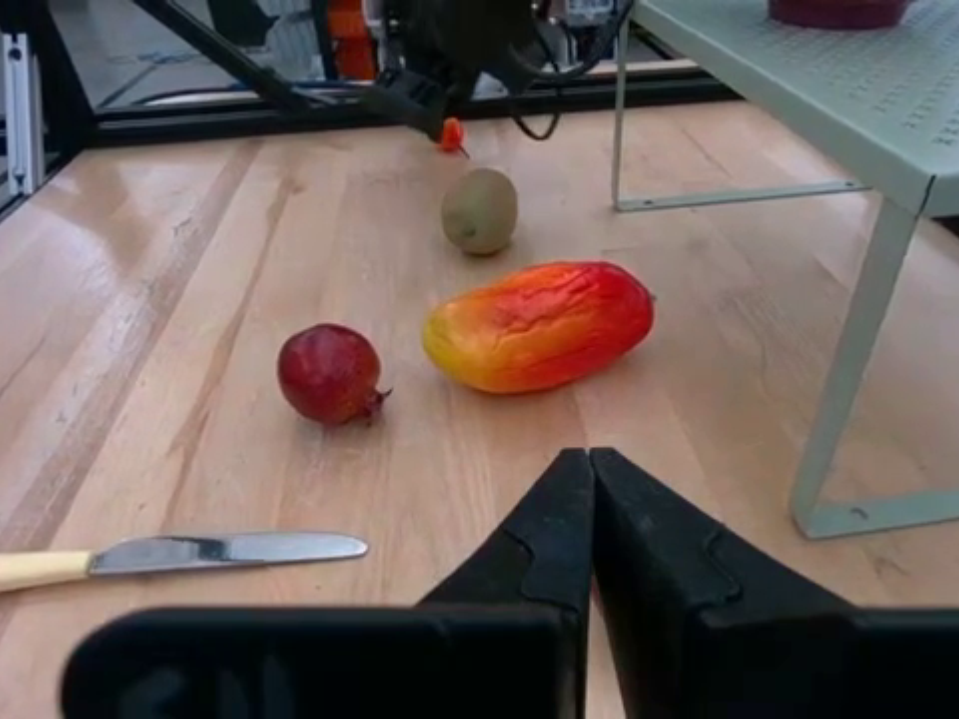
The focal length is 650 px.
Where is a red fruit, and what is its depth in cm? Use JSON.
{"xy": [330, 366], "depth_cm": 30.3}
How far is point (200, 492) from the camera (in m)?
0.292
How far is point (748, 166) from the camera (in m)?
0.574
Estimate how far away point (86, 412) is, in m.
0.339
